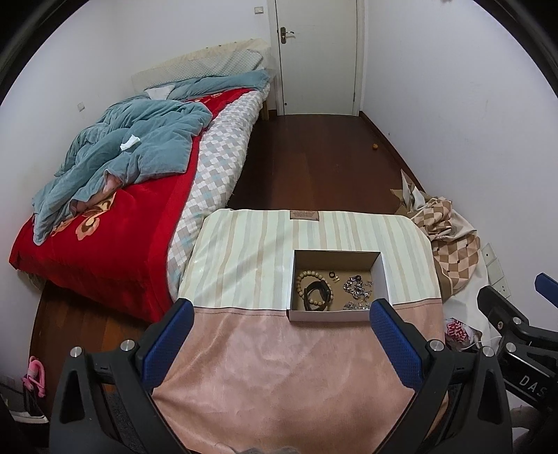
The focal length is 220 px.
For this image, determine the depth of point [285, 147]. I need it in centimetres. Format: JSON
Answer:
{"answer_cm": 164.9}
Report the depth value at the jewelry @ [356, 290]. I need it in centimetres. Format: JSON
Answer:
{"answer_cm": 41.7}
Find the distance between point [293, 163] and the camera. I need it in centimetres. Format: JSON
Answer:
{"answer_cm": 149.6}
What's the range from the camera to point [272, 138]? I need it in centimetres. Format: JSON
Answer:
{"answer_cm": 178.5}
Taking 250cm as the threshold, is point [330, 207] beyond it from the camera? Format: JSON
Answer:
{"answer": false}
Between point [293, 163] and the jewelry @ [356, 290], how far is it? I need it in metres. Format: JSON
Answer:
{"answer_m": 1.257}
